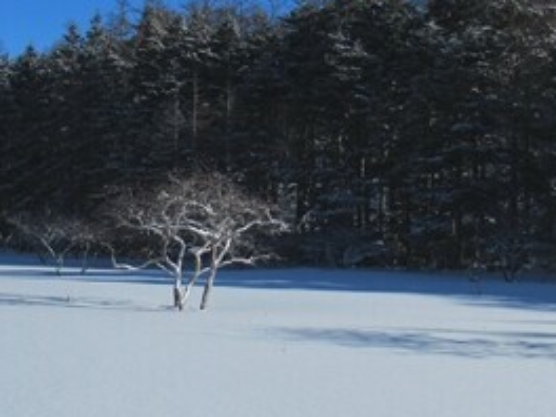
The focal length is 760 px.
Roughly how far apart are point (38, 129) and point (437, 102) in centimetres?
2538

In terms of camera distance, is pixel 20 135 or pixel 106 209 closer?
pixel 106 209

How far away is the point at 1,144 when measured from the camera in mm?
49843

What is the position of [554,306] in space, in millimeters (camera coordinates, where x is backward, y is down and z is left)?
(-20982, 2706, -7544)

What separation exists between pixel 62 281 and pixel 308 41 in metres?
18.4

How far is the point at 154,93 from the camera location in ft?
147

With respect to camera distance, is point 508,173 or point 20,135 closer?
point 508,173

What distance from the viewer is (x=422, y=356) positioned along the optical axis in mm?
11222

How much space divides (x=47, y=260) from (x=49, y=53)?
19.2 metres

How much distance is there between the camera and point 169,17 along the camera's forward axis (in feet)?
175

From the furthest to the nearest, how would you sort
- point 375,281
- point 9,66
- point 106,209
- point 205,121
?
1. point 9,66
2. point 205,121
3. point 106,209
4. point 375,281

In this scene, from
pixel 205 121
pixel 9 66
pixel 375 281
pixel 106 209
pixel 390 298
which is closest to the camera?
pixel 390 298

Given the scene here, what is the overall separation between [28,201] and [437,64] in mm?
25844

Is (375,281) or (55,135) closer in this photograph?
(375,281)

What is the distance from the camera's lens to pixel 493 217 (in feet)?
112

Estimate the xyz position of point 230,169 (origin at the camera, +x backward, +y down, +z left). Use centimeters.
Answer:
(-3780, -185, 236)

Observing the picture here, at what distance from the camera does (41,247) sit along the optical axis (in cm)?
4353

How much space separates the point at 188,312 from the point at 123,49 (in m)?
35.5

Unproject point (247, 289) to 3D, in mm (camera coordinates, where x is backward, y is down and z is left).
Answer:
(-25923, 2792, 1060)

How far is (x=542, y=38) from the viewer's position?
113 feet

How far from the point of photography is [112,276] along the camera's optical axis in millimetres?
31191

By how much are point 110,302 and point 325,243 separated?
62.4ft

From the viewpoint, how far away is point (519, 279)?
30582 mm
